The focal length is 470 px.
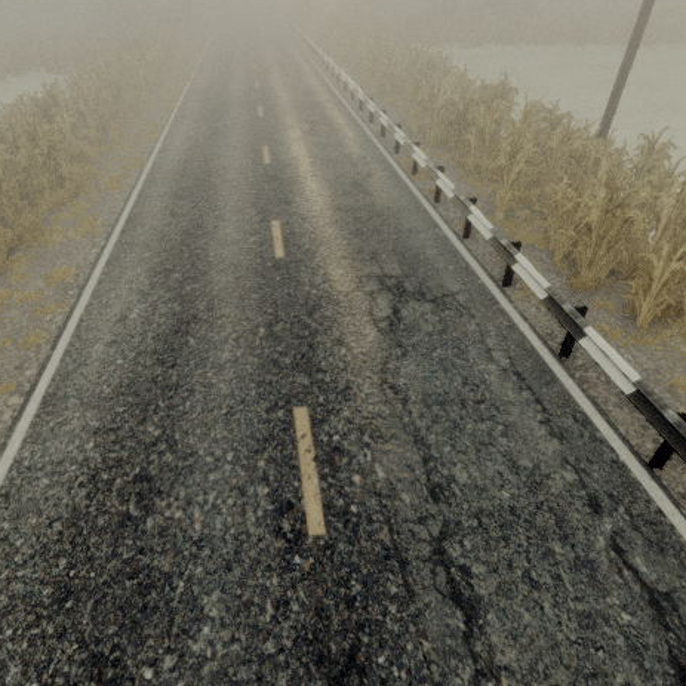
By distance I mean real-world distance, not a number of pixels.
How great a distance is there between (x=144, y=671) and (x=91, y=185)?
13.3 metres

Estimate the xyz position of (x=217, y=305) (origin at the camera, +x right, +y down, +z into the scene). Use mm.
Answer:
(-2159, -632, 7878)

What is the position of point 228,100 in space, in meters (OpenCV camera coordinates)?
(-5.15, -10.83, 20.80)

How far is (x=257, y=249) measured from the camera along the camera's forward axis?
9477 mm

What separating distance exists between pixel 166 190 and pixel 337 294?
23.0ft

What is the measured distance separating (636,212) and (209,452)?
24.2ft

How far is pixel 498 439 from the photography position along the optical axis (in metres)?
5.78

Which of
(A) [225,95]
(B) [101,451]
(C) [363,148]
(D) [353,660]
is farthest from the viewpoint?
(A) [225,95]

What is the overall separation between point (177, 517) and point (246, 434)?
1.26 meters

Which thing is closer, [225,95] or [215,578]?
[215,578]

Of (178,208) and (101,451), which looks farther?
(178,208)

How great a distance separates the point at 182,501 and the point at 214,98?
69.6 feet

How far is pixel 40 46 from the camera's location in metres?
32.5

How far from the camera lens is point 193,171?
1345cm

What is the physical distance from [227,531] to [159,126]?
1800 centimetres

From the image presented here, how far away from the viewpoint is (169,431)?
224 inches

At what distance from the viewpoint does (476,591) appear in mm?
4329

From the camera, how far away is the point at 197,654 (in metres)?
3.81

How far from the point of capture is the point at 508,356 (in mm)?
7063

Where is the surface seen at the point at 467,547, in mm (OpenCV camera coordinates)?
(1170, 1958, 4657)

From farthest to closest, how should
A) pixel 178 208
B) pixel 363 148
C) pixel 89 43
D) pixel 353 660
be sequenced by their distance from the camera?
1. pixel 89 43
2. pixel 363 148
3. pixel 178 208
4. pixel 353 660

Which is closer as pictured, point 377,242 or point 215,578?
point 215,578

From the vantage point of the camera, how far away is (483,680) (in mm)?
3792
